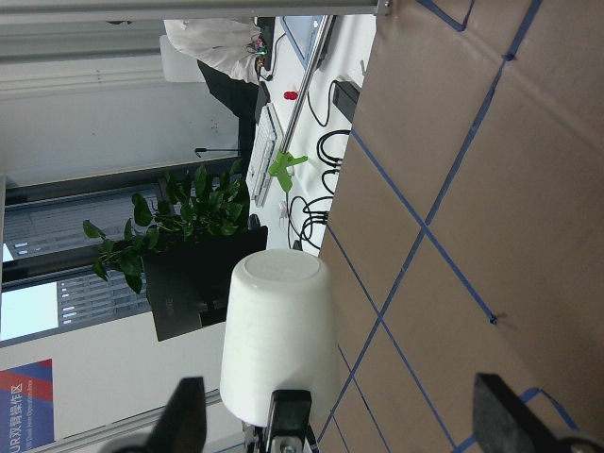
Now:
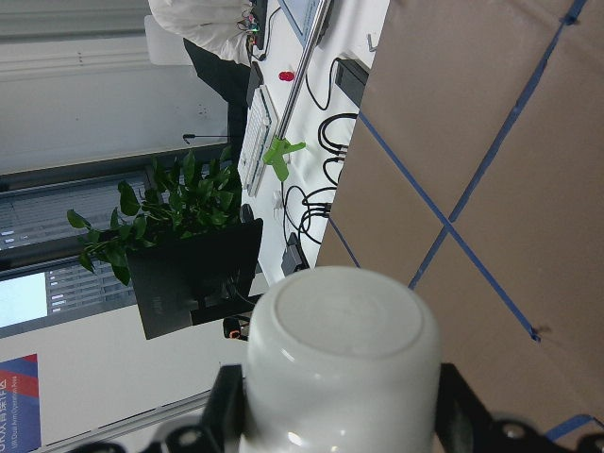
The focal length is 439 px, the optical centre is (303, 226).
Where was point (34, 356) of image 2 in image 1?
[49, 361]
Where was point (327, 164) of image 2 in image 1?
[326, 176]
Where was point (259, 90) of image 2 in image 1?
[266, 107]
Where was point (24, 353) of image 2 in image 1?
[39, 358]
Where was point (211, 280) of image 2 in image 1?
[220, 284]
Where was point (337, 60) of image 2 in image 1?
[334, 82]
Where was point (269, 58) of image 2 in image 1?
[275, 79]
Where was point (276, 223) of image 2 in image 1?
[281, 231]
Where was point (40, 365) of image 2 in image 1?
[54, 370]
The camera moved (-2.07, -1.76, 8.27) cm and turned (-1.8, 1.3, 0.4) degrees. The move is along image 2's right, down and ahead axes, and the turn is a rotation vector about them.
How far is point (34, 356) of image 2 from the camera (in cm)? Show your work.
Same point in image 1: (49, 361)
Lens distortion: small
Without the rotation = (49, 361) rotated by (1.8, -1.3, -0.4) degrees = (39, 350)
Shift in y = 350 - 356 = -6 px, too small to triangulate
Depth by eye ≈ 239.6 cm
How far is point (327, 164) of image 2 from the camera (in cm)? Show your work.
Same point in image 1: (326, 176)
Lens distortion: small
Without the rotation = (326, 176) rotated by (1.8, -1.3, -0.4) degrees = (316, 162)
Shift in x = 316 - 327 = -11 px
Pixels from centre = 316 - 303 = 13 px
Depth = (focal length × move right - pixels from centre × move ahead) / shift = (439 × (-2.07) - 13 × 8.27) / (-11) = (-908.73 - 107.51) / (-11) = -1016.24 / (-11) = 92.4 cm
